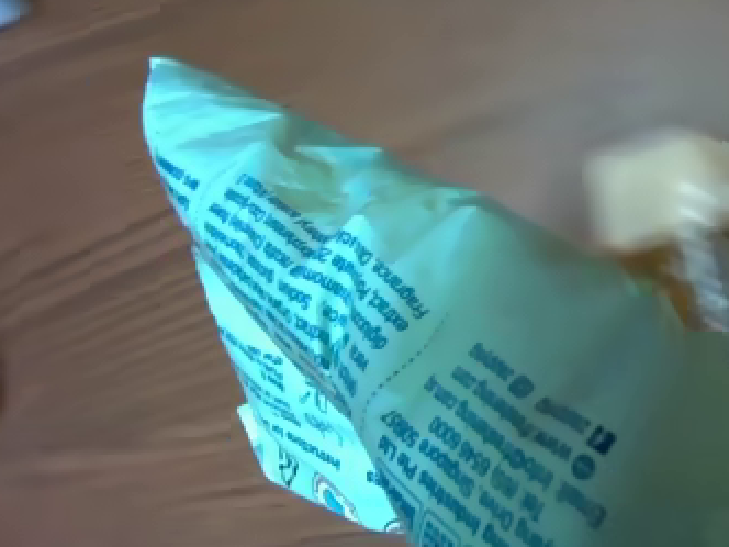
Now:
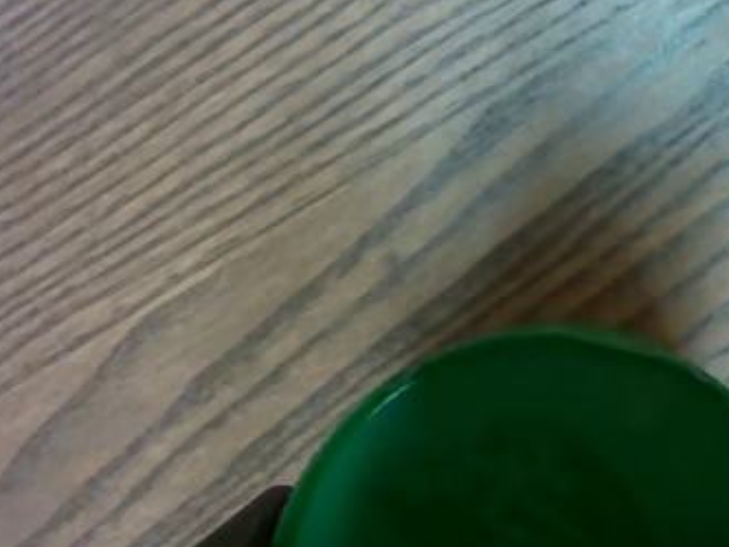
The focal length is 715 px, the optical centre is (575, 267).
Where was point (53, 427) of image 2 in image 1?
out of view
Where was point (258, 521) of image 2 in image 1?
on the gripper
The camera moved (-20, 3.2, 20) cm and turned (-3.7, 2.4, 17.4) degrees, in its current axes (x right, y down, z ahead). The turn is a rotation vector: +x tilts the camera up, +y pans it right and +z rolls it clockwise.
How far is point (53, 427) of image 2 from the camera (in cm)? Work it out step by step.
In image 1: out of view, so can't triangulate
Depth by eye ≈ 17.5 cm
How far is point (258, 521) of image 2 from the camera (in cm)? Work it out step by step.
In image 1: it moves with the camera, so can't triangulate
Depth by eye ≈ 7.7 cm
